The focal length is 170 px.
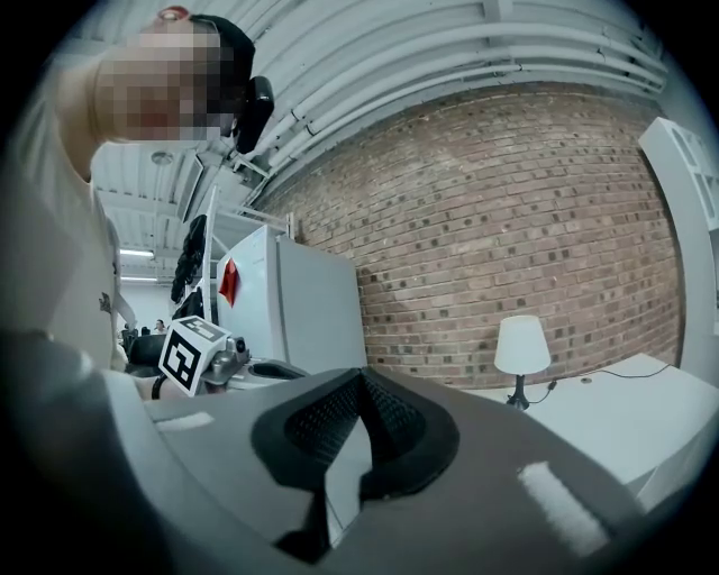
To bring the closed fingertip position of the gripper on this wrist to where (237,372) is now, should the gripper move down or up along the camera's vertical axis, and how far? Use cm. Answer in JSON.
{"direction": "down", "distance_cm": 4.5}

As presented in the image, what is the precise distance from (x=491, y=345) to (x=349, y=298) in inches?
28.35

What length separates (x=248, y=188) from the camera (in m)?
1.472

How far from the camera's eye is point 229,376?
141mm

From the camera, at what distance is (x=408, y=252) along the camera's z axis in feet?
2.844

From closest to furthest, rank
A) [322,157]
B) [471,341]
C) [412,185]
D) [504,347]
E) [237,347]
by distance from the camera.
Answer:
[237,347] < [504,347] < [471,341] < [412,185] < [322,157]

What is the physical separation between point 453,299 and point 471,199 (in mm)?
507

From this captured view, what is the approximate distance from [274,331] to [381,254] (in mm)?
687

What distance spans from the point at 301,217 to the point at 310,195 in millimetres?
193

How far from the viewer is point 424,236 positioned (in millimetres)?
827

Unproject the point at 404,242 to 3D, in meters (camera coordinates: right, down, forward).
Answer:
(0.223, -0.235, 0.877)

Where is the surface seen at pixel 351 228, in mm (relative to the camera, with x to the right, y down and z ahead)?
(-79, -370, 1056)

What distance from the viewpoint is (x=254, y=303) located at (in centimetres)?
47.5

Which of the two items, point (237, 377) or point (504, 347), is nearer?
point (237, 377)

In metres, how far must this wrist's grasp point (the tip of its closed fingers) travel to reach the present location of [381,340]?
0.870

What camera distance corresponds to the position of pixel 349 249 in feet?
3.456

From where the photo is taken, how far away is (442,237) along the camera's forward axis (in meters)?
0.781

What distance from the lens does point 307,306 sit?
586mm

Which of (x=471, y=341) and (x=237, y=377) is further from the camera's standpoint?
(x=471, y=341)

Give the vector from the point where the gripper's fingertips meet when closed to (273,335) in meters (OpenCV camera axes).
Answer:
(-0.248, 0.087, 0.333)

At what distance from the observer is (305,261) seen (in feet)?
1.995

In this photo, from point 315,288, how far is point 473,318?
71.4cm

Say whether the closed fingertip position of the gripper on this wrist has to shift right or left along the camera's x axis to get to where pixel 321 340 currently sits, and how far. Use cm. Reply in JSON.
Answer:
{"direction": "left", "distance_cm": 15.3}

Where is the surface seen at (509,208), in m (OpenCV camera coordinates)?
(0.691, -0.368, 0.613)

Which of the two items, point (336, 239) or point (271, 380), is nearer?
point (271, 380)

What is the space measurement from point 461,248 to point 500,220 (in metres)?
0.238

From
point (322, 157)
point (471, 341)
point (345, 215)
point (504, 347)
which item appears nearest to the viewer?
point (504, 347)
